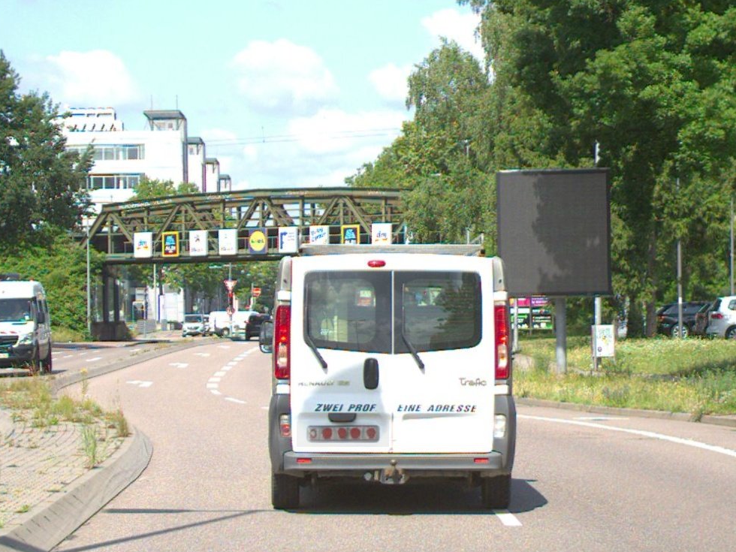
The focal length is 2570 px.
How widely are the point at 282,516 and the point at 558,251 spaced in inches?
1435

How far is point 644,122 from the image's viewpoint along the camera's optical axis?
53.2 metres

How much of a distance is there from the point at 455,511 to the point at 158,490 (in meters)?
3.45

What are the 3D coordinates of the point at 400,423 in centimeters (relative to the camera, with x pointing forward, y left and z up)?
(1853, -24, -105)

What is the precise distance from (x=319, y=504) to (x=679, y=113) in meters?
30.4

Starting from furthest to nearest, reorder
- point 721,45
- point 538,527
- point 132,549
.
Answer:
point 721,45 > point 538,527 > point 132,549

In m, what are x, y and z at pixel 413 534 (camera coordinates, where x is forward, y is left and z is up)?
(18.01, -0.32, -1.80)

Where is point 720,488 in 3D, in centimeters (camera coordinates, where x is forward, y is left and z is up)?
(2301, -315, -189)

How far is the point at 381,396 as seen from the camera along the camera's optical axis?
18581 mm

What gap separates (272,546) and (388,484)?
5.82 ft

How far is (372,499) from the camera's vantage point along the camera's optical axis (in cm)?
2119

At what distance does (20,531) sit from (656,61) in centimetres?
3267

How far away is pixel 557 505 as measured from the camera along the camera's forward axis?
20785 millimetres

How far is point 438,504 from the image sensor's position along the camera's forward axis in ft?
68.0

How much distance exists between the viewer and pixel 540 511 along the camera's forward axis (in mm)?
19911

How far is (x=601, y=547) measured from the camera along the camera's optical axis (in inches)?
672

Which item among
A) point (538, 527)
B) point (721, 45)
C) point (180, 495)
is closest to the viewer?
point (538, 527)

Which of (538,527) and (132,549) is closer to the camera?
(132,549)

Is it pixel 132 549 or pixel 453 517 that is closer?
pixel 132 549

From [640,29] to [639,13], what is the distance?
1.26 ft

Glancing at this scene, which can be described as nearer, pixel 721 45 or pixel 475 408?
pixel 475 408

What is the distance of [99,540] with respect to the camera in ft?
56.5

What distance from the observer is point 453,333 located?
20796mm
